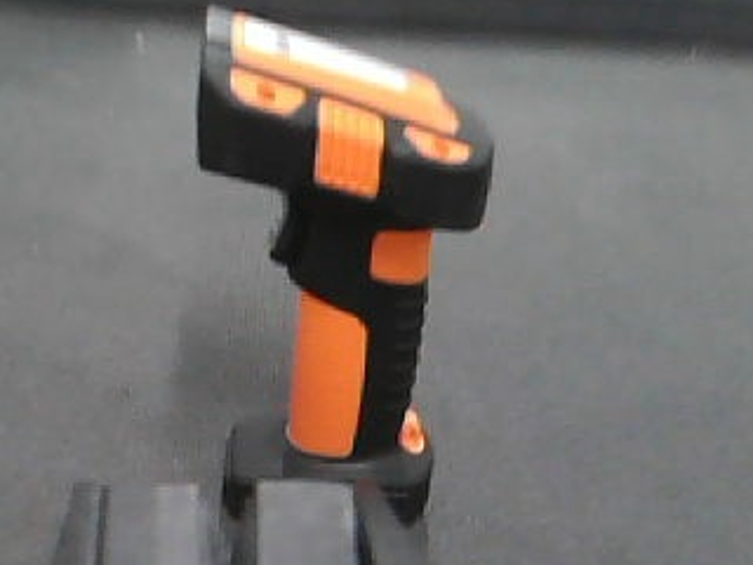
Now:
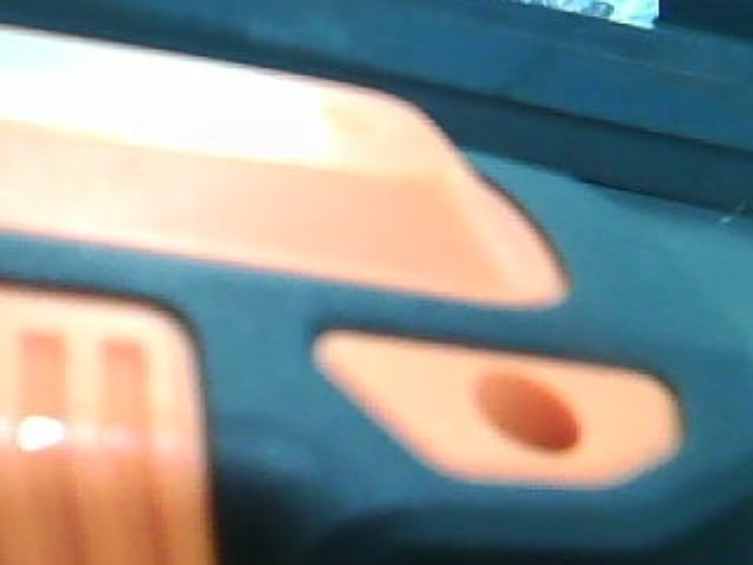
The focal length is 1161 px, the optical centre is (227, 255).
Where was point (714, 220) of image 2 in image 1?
[693, 49]
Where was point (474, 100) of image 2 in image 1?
out of view
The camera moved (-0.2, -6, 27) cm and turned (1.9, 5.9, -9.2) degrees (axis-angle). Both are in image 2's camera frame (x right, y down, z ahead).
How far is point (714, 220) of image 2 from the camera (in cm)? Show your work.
In image 1: (693, 49)
Lens distortion: small
With the camera's turn undone = (693, 49) rotated by (-1.9, -5.9, 9.2) degrees = (581, 160)
Parallax in x = 581 - 714 = -133 px
Pixels from centre = 581 - 227 = 354 px
Depth = (focal length × move right - pixels from centre × move ahead) / parallax = (1161 × (-0.2) - 354 × 27) / (-133) = (-232.2 - 9558) / (-133) = -9790.2 / (-133) = 73.6 cm
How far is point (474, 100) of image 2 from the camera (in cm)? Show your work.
In image 1: out of view, so can't triangulate
Depth by eye ≈ 71.5 cm
